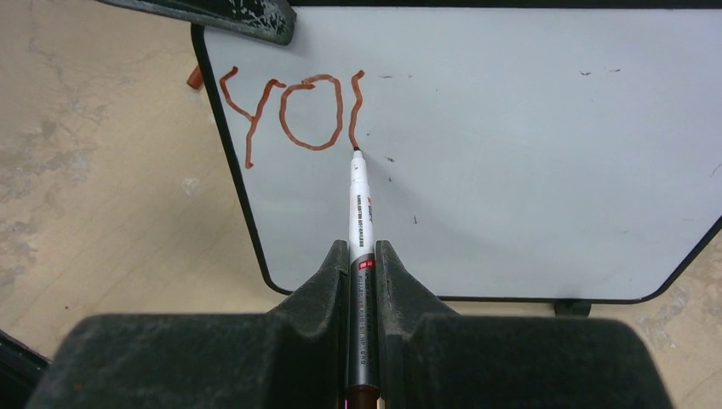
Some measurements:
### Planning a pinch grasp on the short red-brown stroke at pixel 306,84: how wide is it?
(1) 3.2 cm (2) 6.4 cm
(1)

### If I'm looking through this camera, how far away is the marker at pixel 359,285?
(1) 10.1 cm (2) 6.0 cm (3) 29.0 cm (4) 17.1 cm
(1)

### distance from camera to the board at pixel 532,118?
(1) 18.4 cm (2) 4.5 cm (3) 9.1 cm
(1)

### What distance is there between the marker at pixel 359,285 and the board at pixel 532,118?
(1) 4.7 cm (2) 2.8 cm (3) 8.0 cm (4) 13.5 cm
(4)

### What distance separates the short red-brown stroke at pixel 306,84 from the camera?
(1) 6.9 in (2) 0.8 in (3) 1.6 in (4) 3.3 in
(1)

